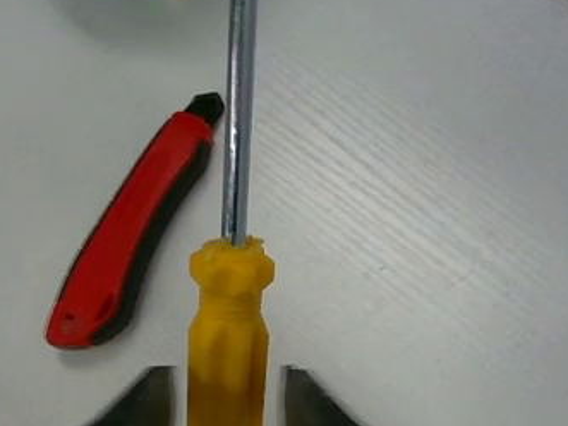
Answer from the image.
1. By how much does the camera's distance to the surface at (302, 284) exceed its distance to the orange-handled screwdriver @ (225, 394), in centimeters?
approximately 20.3 cm
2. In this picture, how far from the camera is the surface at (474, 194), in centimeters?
approximately 33.8 cm
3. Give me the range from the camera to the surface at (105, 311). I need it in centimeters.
approximately 32.8 cm
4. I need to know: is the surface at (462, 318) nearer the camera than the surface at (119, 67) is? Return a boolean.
true
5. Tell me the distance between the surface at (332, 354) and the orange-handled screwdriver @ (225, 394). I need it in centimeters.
approximately 19.4 cm
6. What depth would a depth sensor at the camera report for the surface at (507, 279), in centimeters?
approximately 32.1 cm
